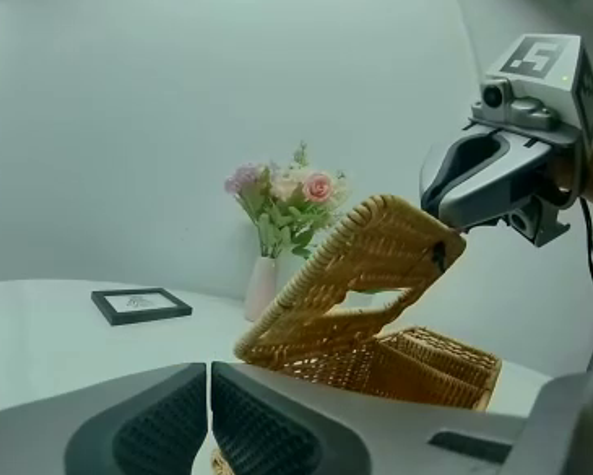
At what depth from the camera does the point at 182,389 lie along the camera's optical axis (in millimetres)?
76

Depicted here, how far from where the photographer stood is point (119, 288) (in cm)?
40.6

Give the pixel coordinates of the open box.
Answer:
[441, 370]

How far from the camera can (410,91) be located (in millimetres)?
634

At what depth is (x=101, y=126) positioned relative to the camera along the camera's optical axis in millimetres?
520

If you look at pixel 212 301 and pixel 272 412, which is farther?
pixel 212 301

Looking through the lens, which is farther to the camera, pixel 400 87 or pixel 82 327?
pixel 400 87

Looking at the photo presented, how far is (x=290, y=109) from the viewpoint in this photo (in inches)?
23.26

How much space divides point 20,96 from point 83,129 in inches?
17.01

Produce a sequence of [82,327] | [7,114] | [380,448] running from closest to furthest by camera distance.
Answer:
[380,448] < [82,327] < [7,114]

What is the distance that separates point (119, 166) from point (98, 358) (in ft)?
1.77

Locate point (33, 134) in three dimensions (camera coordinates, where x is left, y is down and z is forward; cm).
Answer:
(84.2, -37.7, 47.9)

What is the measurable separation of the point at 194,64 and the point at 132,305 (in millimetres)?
639

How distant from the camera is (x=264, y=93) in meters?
0.58

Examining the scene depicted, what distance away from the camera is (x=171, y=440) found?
62mm

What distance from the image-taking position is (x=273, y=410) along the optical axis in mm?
65

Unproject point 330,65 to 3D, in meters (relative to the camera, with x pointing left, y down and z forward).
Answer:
(-0.115, -0.446, 0.604)

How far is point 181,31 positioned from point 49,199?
664mm
